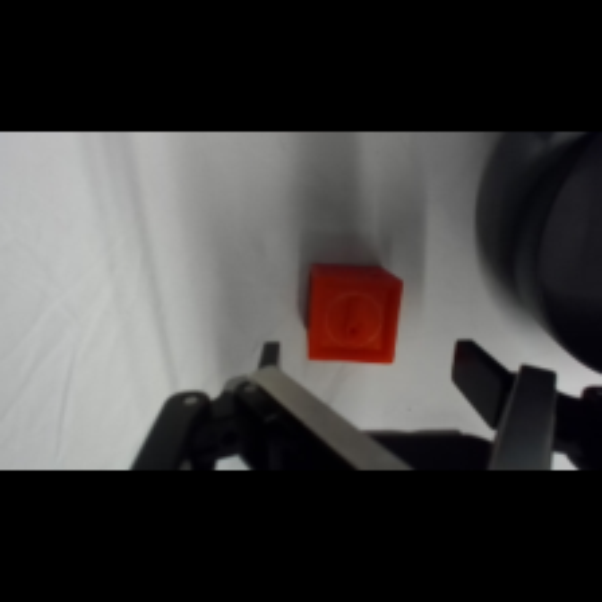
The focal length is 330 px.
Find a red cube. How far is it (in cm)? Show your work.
Pixel: (353, 315)
Opposite edges: (306, 310), (397, 317)
Apparent size = sqrt((397 - 306)^2 + (317 - 310)^2) = 91 px
Physical size: about 5.8 cm
Depth = focal length * physical size / apparent size = 330 * 5.8 / 91 = 21.0 cm
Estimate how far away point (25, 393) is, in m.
0.267
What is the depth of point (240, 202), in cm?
23.2
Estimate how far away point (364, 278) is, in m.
0.209
